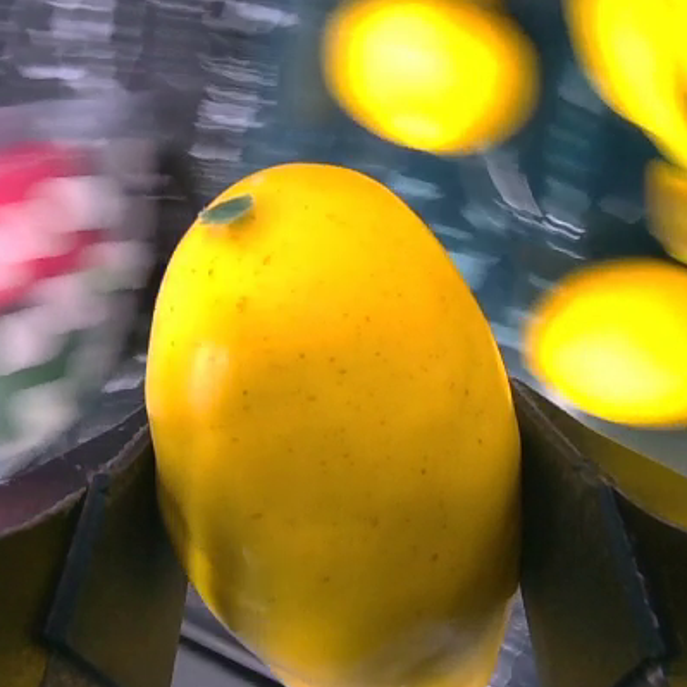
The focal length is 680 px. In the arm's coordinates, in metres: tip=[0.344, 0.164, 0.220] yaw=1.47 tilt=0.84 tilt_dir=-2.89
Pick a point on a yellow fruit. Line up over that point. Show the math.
Yellow fruit: pixel (331, 408)
Spot straight below the gripper: (499, 300)
Gap right in the image ≈ 0.019 m (measured in the arm's xy plane; from this camera angle, the point appears left of the landing spot)
Gap up in the image ≈ 0.011 m (measured in the arm's xy plane; from this camera angle, the point appears below the landing spot)
Image right, in the arm's axes = (cos(yaw), sin(yaw)) = (cos(1.47), sin(1.47)) = (0.101, 0.995)
Image up, in the arm's axes = (-sin(yaw), cos(yaw)) = (-0.995, 0.101)
Move = gap right * image right + gap up * image up = 0.019 * (0.101, 0.995) + 0.011 * (-0.995, 0.101) = (-0.009, 0.020) m
Goal = tip + move = (0.344, 0.164) + (-0.009, 0.020) = (0.335, 0.184) m
Length of the move = sqrt((-0.009)^2 + 0.020^2) = 0.022 m
Lined up to begin with (within 0.02 m)? 0.022 >= 0.02, so no
